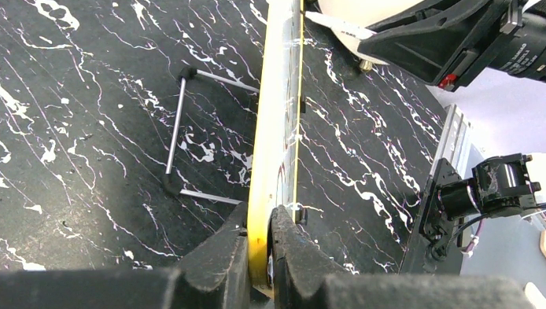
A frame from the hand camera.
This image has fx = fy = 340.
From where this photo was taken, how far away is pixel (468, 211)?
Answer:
Around 57.3 centimeters.
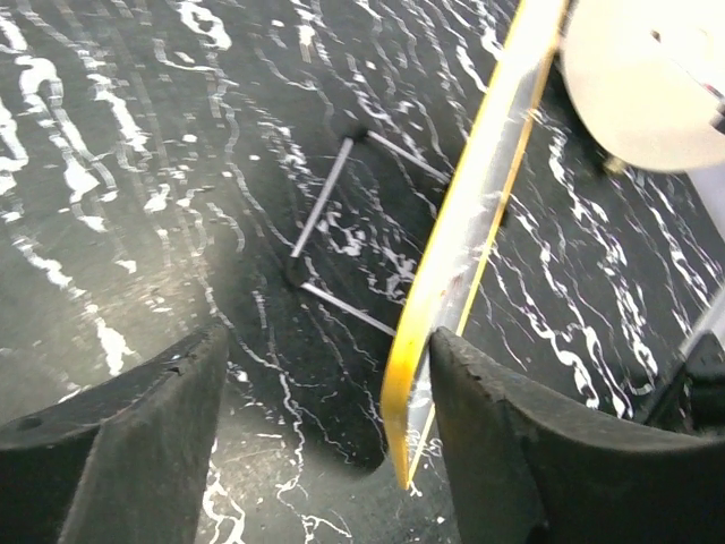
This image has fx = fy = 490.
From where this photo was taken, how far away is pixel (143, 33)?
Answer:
Around 34.2 centimeters.
